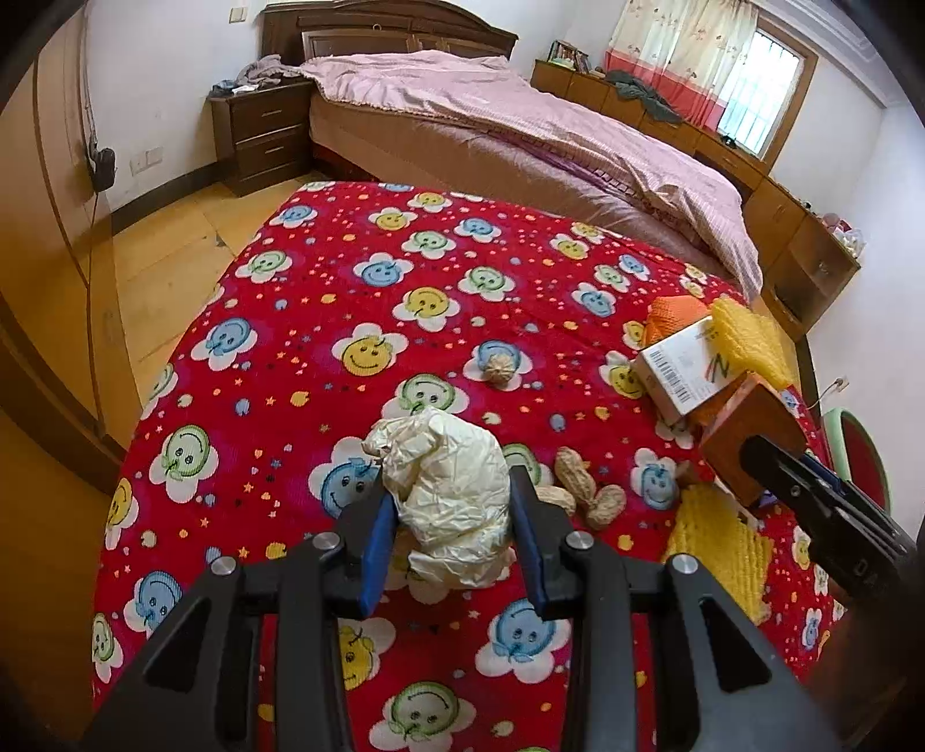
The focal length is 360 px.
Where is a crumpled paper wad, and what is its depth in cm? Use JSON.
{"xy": [446, 492], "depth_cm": 9.5}
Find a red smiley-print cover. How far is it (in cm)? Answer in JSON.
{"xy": [347, 278], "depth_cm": 22.0}
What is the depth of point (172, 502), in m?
0.116
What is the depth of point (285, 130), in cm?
117.3
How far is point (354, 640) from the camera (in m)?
0.107
